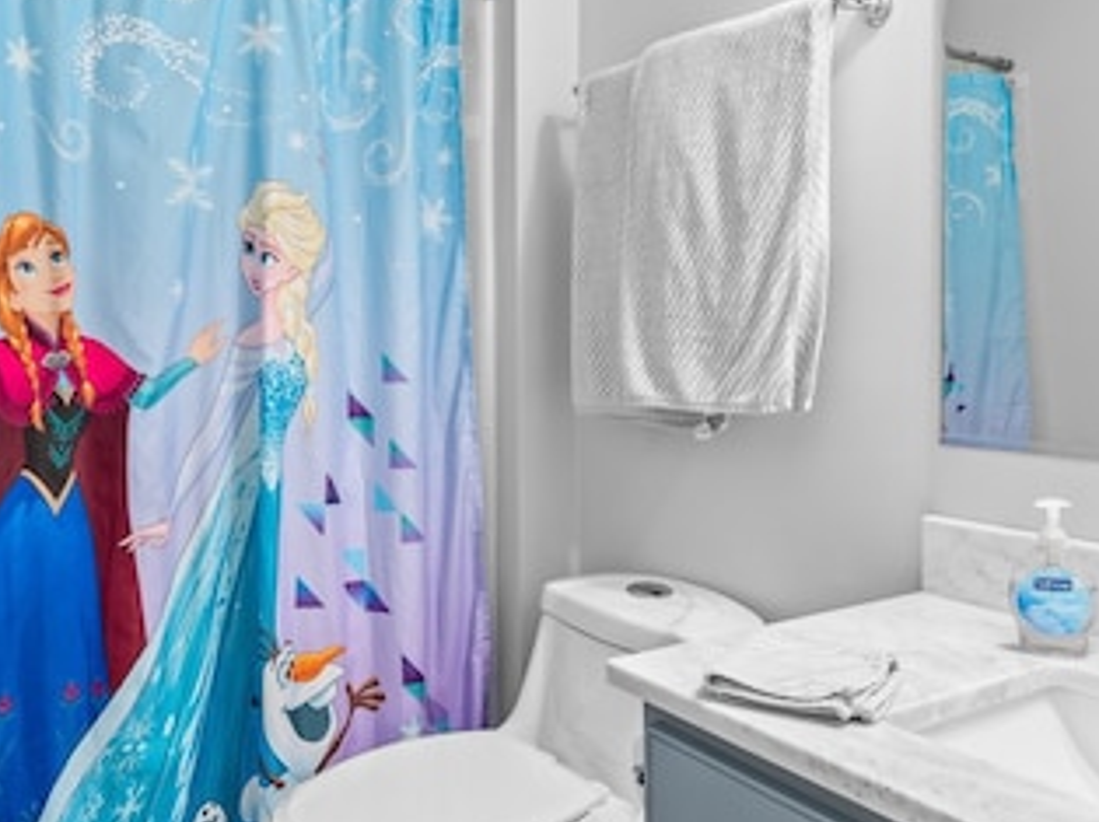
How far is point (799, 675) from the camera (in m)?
0.98
